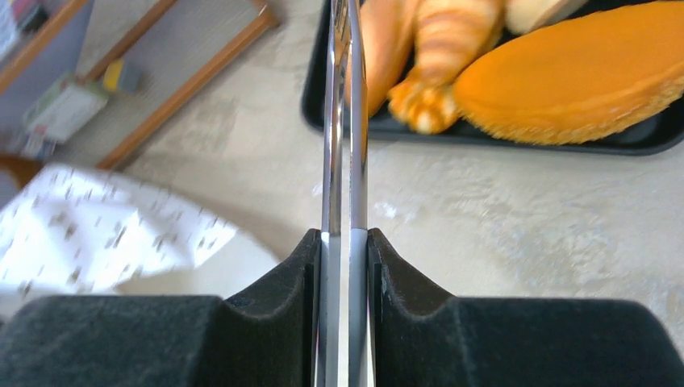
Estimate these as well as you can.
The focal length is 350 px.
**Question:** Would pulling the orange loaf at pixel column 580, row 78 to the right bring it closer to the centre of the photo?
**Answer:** no

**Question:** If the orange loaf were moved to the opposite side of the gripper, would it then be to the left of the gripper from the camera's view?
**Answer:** yes

